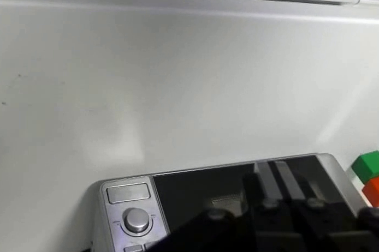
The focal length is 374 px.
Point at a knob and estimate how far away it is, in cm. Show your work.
Position in the image: (137, 220)
Edge pixels: (124, 222), (150, 218)
Span in pixels = √((150 - 124)² + (222 - 218)²) = 26 px
True span ≈ 3.5 cm
Distance = focal length · true span / span in pixels = 374 · 3.5 / 26 = 50.3 cm
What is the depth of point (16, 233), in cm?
58.3
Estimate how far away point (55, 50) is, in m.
0.37
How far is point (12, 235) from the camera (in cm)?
58.4
